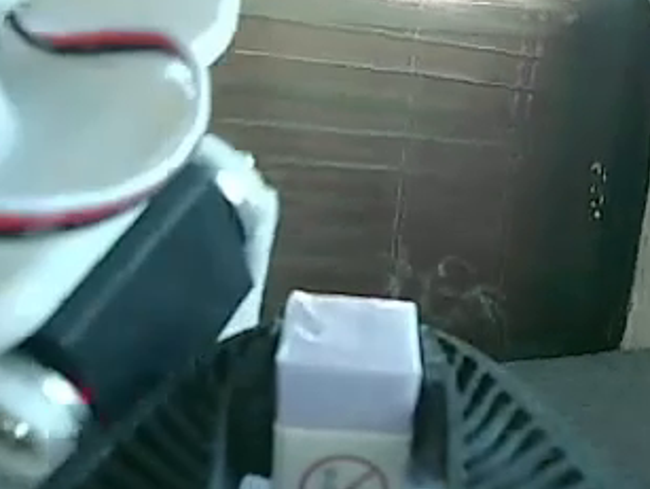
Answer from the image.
Q1. Which object, the surface at x=259, y=117 or the surface at x=295, y=441, has more distance to the camera?
A1. The surface at x=259, y=117.

Q2. Estimate the camera's range to the surface at x=409, y=172. Report lengths in centimetres. Roughly is fine.
A2. 67cm.

Q3. Compute the depth of the surface at x=125, y=348 in camera coordinates. Report lengths in centimetres. Roughly is fine.
A3. 11cm.

Q4. Distance of the surface at x=365, y=435 from the lens? Report lengths in centimetres. Roughly is fine.
A4. 12cm.

Q5. Can you see whether the surface at x=11, y=138 or the surface at x=293, y=257 is farther from the camera?
A5. The surface at x=293, y=257.

